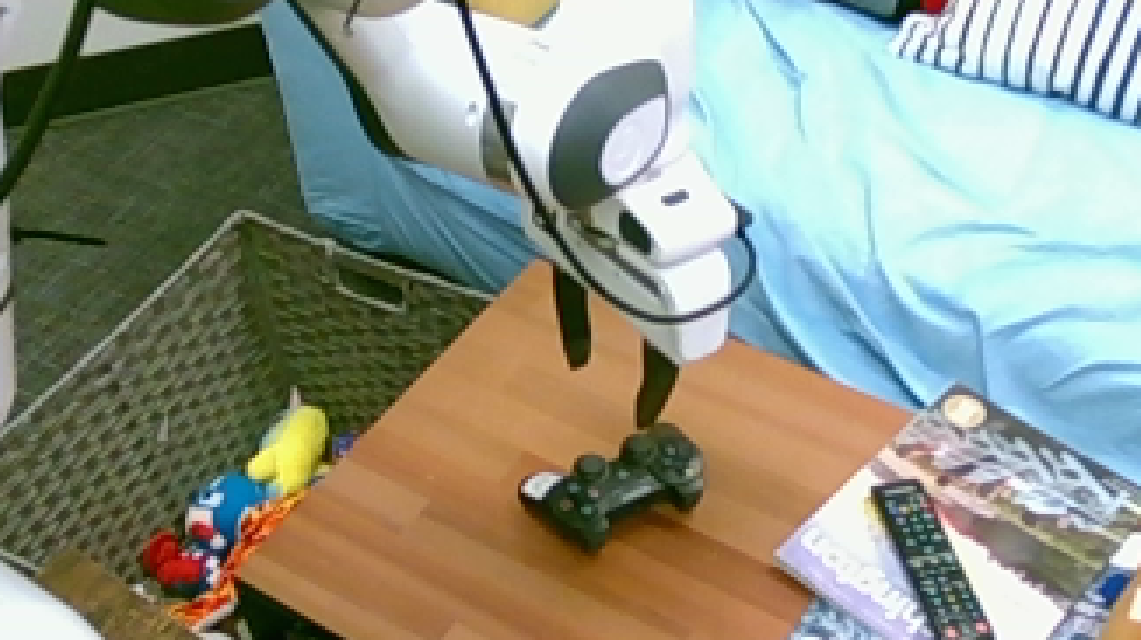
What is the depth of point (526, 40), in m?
0.851
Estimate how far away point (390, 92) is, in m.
0.849
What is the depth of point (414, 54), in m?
0.846
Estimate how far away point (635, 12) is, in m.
0.850
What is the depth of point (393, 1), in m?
0.637
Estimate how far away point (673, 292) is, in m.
0.937
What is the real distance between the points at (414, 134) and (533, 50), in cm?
9.1
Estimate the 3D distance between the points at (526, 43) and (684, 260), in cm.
17.9
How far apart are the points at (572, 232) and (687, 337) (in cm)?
13.6
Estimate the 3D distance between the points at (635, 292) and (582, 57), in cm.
20.7
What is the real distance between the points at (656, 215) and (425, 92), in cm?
17.1
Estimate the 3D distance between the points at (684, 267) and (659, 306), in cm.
4.6
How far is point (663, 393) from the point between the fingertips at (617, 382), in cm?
5.8
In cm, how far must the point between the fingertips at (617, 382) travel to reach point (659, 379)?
7.1
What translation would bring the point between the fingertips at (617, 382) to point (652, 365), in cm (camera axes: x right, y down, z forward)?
2.4, -1.2, -7.8
